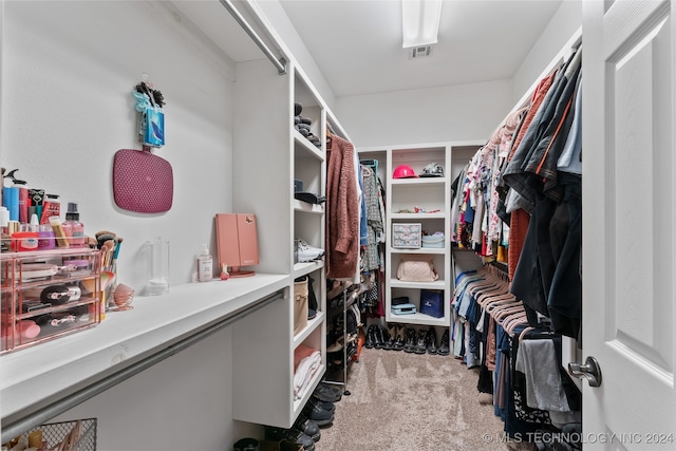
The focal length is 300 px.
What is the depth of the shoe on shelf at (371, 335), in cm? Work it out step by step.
Endpoints: (372, 324), (371, 348)
Physical span ≈ 23.8 cm
Span in the image = sqrt((372 - 371)^2 + (348 - 324)^2) = 24 px
Depth = focal length * physical span / span in the image = 300 * 23.8 / 24 = 297.5 cm
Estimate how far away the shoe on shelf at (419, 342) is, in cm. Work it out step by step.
Endpoints: (423, 329), (419, 353)
Physical span ≈ 23.8 cm
Span in the image = sqrt((423 - 419)^2 + (353 - 329)^2) = 24 px
Depth = focal length * physical span / span in the image = 300 * 23.8 / 24 = 297.5 cm
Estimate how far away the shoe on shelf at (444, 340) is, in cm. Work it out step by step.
Endpoints: (445, 329), (443, 355)
Physical span ≈ 25.4 cm
Span in the image = sqrt((445 - 443)^2 + (355 - 329)^2) = 26 px
Depth = focal length * physical span / span in the image = 300 * 25.4 / 26 = 293.1 cm
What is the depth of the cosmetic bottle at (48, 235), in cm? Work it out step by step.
Endpoints: (47, 224), (47, 249)
Physical span ≈ 5.3 cm
Span in the image = 249 - 224 = 25 px
Depth = focal length * physical span / span in the image = 300 * 5.3 / 25 = 63.6 cm
